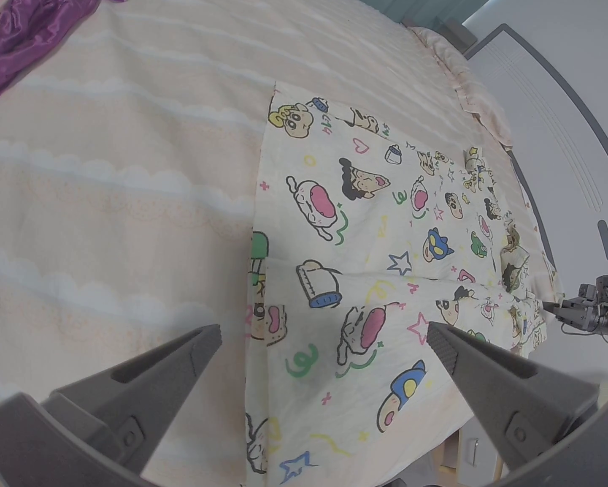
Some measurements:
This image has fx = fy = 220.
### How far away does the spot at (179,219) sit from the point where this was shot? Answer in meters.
The depth of the spot at (179,219) is 0.128 m.

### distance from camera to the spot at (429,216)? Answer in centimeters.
The spot at (429,216) lies at roughly 23.9 cm from the camera.

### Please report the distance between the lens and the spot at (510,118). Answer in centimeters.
From the lens, the spot at (510,118) is about 66.3 cm away.

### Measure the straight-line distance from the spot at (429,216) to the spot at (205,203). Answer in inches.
Taking depth into account, the spot at (429,216) and the spot at (205,203) are 9.5 in apart.

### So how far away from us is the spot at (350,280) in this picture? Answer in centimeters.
Relative to the camera, the spot at (350,280) sits at a depth of 15.6 cm.

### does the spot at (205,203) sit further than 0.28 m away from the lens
No.

